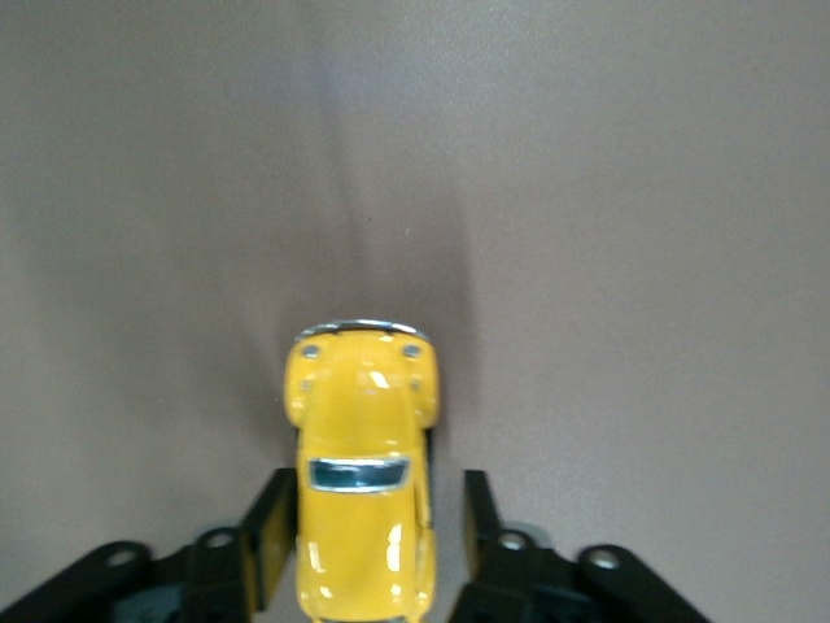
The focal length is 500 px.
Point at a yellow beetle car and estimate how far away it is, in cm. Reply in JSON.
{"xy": [361, 377], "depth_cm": 13.8}
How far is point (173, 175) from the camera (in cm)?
15.4
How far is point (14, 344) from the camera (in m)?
0.16
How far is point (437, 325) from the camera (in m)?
0.16
